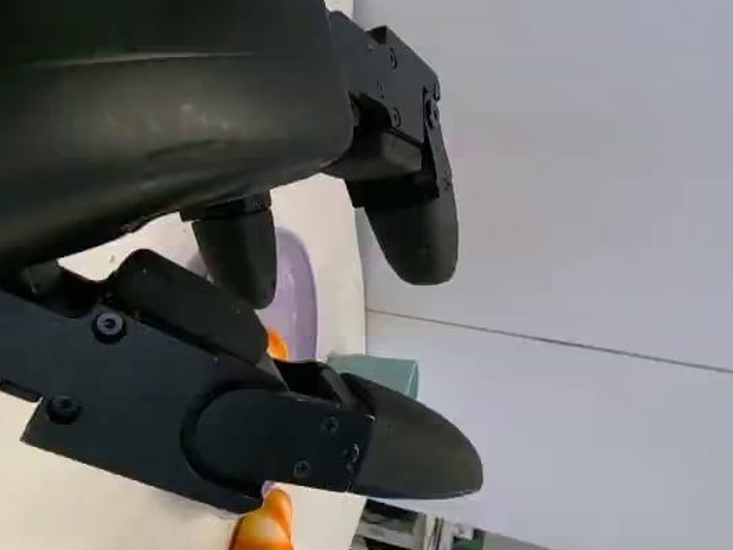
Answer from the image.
(1) Of the surface at (506, 513) and the surface at (679, 20), which is a longer way from the camera? Answer in a sentence.
Solution: The surface at (506, 513) is further away.
(2) Of the surface at (445, 139) and the surface at (595, 521), which one is farther from the camera? Answer in a sentence.
Solution: The surface at (595, 521) is the farther one.
(3) What's the z-distance of the surface at (543, 453) from the camera? Answer in cm. Answer in a sentence.
Solution: That's 77.9 cm.
(4) What's the depth to the surface at (508, 393)? Answer in cm. Answer in a sentence.
Solution: It's about 75.4 cm away.
(5) From where this photo was taken, how far away is the surface at (13, 423)? Answer in cm. Tell me briefly.
Solution: About 22.1 cm from the camera.
(6) If you stretched a string from the surface at (595, 521) straight to the surface at (679, 20), how long would it be? Answer in cm. Tell me briefly.
Solution: Roughly 67.2 cm in a straight line.
